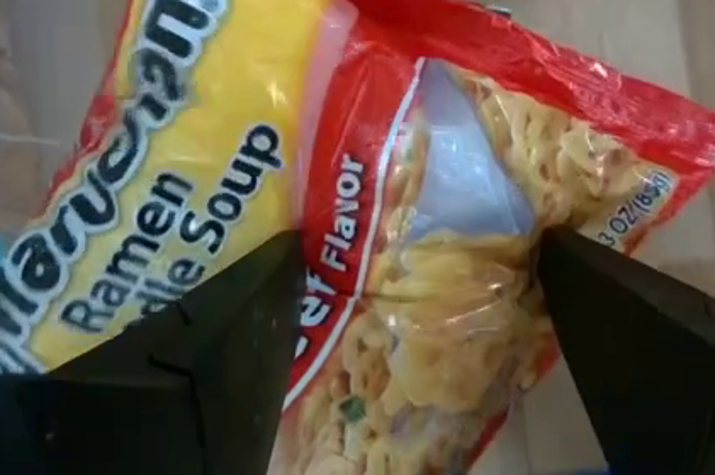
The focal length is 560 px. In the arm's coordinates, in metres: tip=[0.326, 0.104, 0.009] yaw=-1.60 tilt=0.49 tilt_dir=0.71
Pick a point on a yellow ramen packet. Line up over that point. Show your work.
Yellow ramen packet: pixel (350, 187)
Where the gripper would land: (433, 263)
Gap right in the picture ≈ -0.011 m
Gap up in the picture ≈ 0.016 m
Picture right, in the arm's axes = (cos(yaw), sin(yaw)) = (cos(-1.60), sin(-1.60)) = (-0.029, -1.000)
Picture up, in the arm's axes = (-sin(yaw), cos(yaw)) = (1.000, -0.029)
Move = gap right × picture right + gap up × picture up = -0.011 × (-0.029, -1.000) + 0.016 × (1.000, -0.029) = (0.016, 0.011) m
Goal = tip + move = (0.326, 0.104) + (0.016, 0.011) = (0.342, 0.115) m
Length of the move = √(0.016² + 0.011²) = 0.019 m
Lined up already (within 0.02 m)? 0.019 < 0.02, so yes
